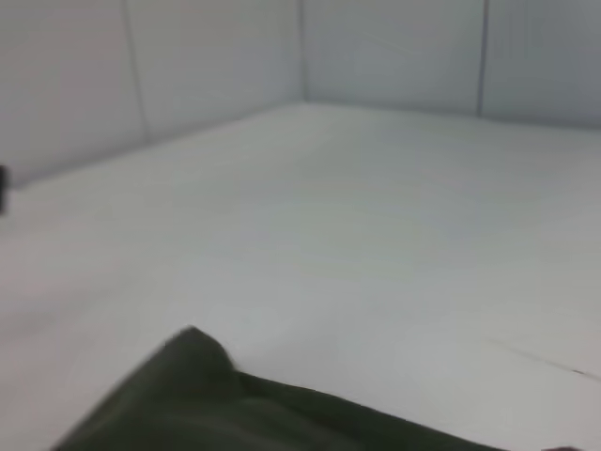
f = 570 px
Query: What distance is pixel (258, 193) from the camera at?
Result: It's 69.9 cm away.
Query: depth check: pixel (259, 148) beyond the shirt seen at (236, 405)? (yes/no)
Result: yes
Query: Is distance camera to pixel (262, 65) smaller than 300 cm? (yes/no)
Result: yes
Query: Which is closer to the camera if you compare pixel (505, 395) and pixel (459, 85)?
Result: Pixel (505, 395) is nearer.
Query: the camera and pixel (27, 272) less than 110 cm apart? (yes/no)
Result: yes
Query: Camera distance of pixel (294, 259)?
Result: Somewhere near 51.7 cm.
